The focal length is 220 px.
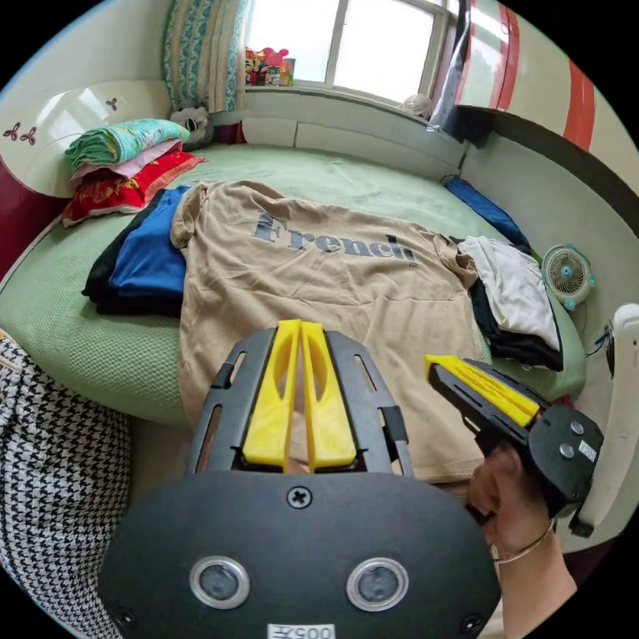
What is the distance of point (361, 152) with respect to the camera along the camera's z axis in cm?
128.7

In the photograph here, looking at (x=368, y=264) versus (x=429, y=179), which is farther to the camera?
(x=429, y=179)

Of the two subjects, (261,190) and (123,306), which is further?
(261,190)

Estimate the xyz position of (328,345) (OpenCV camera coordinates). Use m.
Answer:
(0.004, 0.013, 0.106)

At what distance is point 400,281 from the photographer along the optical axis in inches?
16.20

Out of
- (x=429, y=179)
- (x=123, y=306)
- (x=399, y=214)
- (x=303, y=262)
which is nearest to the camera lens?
(x=123, y=306)

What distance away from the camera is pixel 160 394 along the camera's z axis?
22.8 centimetres

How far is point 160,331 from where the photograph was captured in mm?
257

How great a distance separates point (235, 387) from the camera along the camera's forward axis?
0.078m

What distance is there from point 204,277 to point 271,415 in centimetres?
27.6

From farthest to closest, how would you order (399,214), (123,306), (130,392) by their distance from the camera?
1. (399,214)
2. (123,306)
3. (130,392)

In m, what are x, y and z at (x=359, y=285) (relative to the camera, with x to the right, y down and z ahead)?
(0.073, -0.062, 0.381)

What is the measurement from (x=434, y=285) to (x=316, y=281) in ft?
0.849

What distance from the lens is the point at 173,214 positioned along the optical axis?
315 millimetres

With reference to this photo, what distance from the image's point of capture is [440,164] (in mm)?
1323

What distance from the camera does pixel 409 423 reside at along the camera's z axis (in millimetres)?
246

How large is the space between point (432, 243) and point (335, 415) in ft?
1.986

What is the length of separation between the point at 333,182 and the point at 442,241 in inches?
19.03

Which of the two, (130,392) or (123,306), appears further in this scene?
(123,306)

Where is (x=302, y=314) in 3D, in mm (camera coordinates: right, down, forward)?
(-25, -8, 314)

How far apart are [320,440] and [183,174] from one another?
1068mm

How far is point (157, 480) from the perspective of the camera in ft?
1.318

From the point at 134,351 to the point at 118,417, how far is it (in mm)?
398
